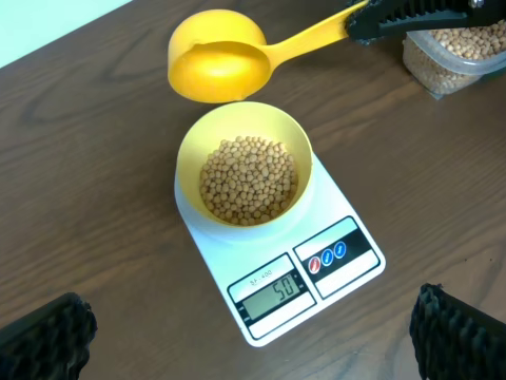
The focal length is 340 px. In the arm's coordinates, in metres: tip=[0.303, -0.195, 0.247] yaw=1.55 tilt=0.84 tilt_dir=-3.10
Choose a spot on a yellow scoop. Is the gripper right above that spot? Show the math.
Yellow scoop: pixel (222, 59)
Spot straight below the gripper: (266, 324)
Gap right in the image ≈ -0.022 m
Gap up in the image ≈ 0.150 m
Image right, in the arm's axes = (cos(yaw), sin(yaw)) = (cos(1.55), sin(1.55)) = (0.021, 1.000)
Image up, in the arm's axes = (-sin(yaw), cos(yaw)) = (-1.000, 0.021)
Move = gap right × image right + gap up × image up = -0.022 × (0.021, 1.000) + 0.150 × (-1.000, 0.021) = (-0.150, -0.019) m
New position = tip + move = (0.303, -0.195) + (-0.150, -0.019) = (0.153, -0.214) m
Distance to move = √((-0.150)² + (-0.019)²) = 0.151 m
Lined up (within 0.02 m)? 0.151 ≥ 0.02, so no
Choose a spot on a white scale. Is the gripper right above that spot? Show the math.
White scale: pixel (286, 272)
Spot straight below the gripper: (266, 324)
Gap right in the image ≈ 0.019 m
Gap up in the image ≈ 0.046 m
Image right, in the arm's axes = (cos(yaw), sin(yaw)) = (cos(1.55), sin(1.55)) = (0.021, 1.000)
Image up, in the arm's axes = (-sin(yaw), cos(yaw)) = (-1.000, 0.021)
Move = gap right × image right + gap up × image up = 0.019 × (0.021, 1.000) + 0.046 × (-1.000, 0.021) = (-0.046, 0.020) m
New position = tip + move = (0.303, -0.195) + (-0.046, 0.020) = (0.257, -0.175) m
Distance to move = √((-0.046)² + 0.020²) = 0.050 m
Lined up (within 0.02 m)? 0.050 ≥ 0.02, so no
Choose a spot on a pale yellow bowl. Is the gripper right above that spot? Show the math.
Pale yellow bowl: pixel (244, 119)
Spot straight below the gripper: (266, 324)
Gap right in the image ≈ -0.020 m
Gap up in the image ≈ 0.185 m
Image right, in the arm's axes = (cos(yaw), sin(yaw)) = (cos(1.55), sin(1.55)) = (0.021, 1.000)
Image up, in the arm's axes = (-sin(yaw), cos(yaw)) = (-1.000, 0.021)
Move = gap right × image right + gap up × image up = -0.020 × (0.021, 1.000) + 0.185 × (-1.000, 0.021) = (-0.185, -0.016) m
New position = tip + move = (0.303, -0.195) + (-0.185, -0.016) = (0.118, -0.211) m
Distance to move = √((-0.185)² + (-0.016)²) = 0.186 m
Lined up (within 0.02 m)? 0.186 ≥ 0.02, so no
